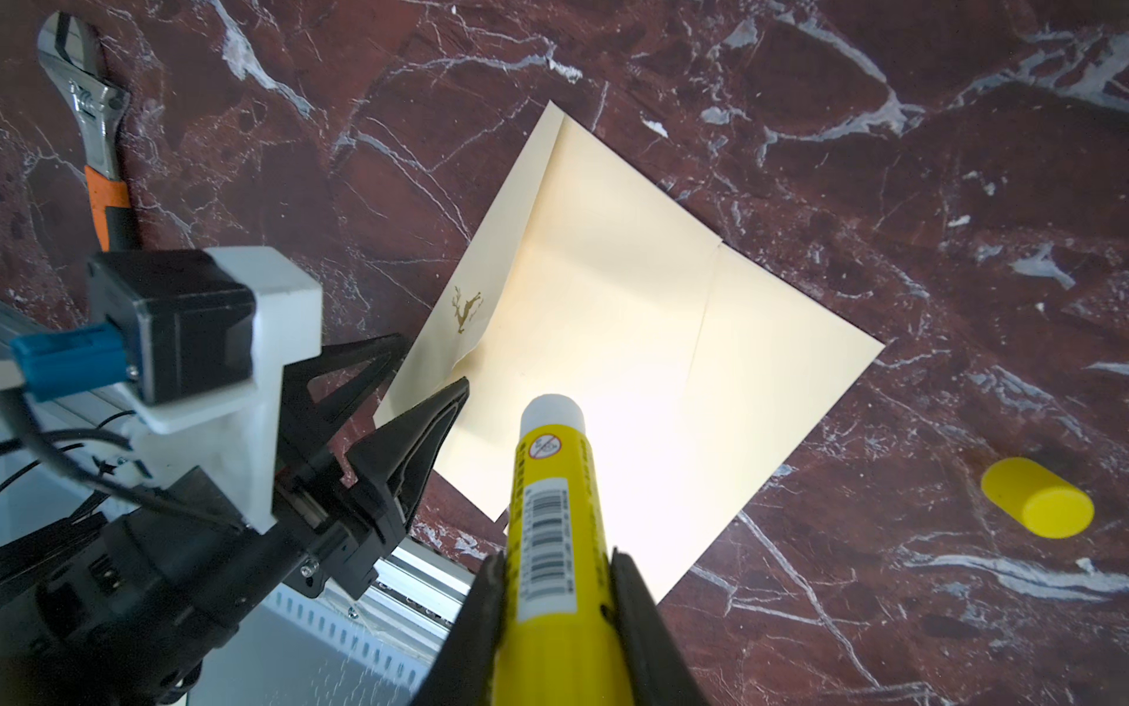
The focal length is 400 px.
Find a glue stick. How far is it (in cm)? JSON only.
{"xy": [553, 489], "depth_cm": 9.1}
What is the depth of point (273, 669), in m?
0.368
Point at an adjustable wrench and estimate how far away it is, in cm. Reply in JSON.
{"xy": [98, 134], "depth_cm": 26.3}
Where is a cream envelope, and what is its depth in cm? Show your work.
Location: (641, 317)
Opposite edges: (458, 264), (761, 485)
Apparent size = sqrt((761 - 458)^2 + (485 - 264)^2) = 375 px
Real size: about 21.4 cm
Distance = focal length * real size / apparent size = 400 * 21.4 / 375 = 22.8 cm
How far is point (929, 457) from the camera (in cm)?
20.6
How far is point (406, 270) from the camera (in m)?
0.246
